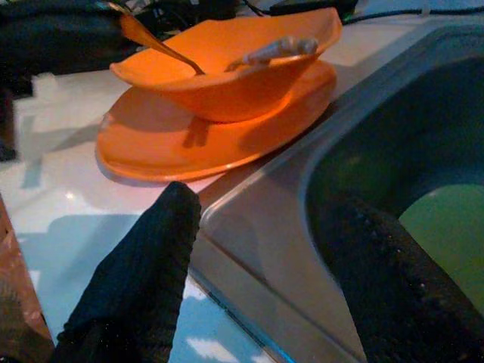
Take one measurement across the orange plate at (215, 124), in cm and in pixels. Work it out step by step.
Physical size ≈ 20.0 cm
Opposite edges: (97, 142), (323, 109)
Size in pixels = √((323 − 97)² + (142 − 109)²) = 228 px
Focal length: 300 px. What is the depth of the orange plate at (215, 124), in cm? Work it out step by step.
Distance from the camera = focal length × physical size ÷ size in pixels = 300 × 20.0 ÷ 228 = 26.3 cm
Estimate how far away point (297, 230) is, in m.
0.169
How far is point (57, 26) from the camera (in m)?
0.142
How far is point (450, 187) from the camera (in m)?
0.364
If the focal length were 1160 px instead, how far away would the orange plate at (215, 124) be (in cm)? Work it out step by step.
Distance from the camera = focal length × physical size ÷ size in pixels = 1160 × 20.0 ÷ 228 = 101.8 cm
